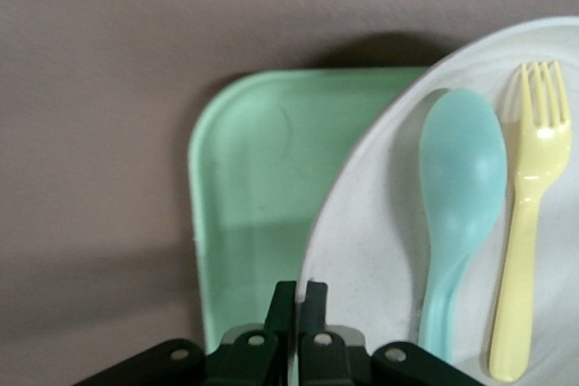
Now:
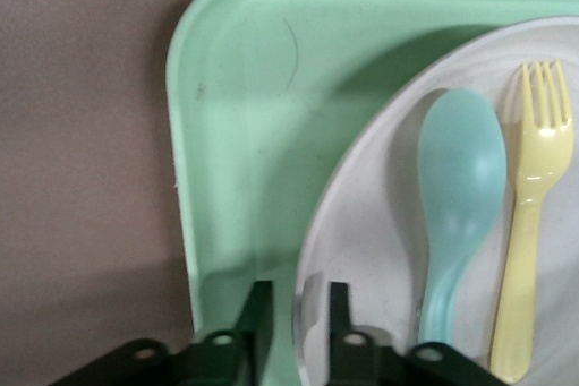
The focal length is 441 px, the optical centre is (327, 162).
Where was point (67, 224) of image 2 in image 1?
[109, 266]
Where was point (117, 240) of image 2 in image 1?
[147, 277]
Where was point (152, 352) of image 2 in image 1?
on the gripper
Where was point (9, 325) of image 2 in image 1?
[62, 346]
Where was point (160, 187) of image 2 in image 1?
[181, 235]
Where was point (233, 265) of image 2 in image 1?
[239, 296]
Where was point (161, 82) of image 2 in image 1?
[183, 155]
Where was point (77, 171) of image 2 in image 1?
[118, 225]
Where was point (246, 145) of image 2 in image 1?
[250, 203]
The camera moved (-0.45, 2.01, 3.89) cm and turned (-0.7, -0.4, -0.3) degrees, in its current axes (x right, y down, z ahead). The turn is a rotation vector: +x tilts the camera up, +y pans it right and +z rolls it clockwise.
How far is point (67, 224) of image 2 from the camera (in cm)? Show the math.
In image 1: (109, 266)
Lens distortion: small
Without the rotation = (109, 266) rotated by (0.7, 0.4, 0.3) degrees = (113, 259)
Shift in x = 113 - 67 = 46 px
Pixels from centre = 113 - 327 = -214 px
Depth = (focal length * move right - pixels from centre * move ahead) / shift = (441 * (-0.45) - (-214) * 3.89) / 46 = (-198.45 - (-832.46)) / 46 = 634.01 / 46 = 13.8 cm
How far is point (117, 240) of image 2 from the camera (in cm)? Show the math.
In image 1: (147, 277)
Lens distortion: small
Without the rotation = (147, 277) rotated by (0.7, 0.4, 0.3) degrees = (151, 270)
Shift in x = 151 - 117 = 34 px
Pixels from centre = 151 - 327 = -176 px
Depth = (focal length * move right - pixels from centre * move ahead) / shift = (441 * (-0.45) - (-176) * 3.89) / 34 = (-198.45 - (-684.64)) / 34 = 486.19 / 34 = 14.3 cm
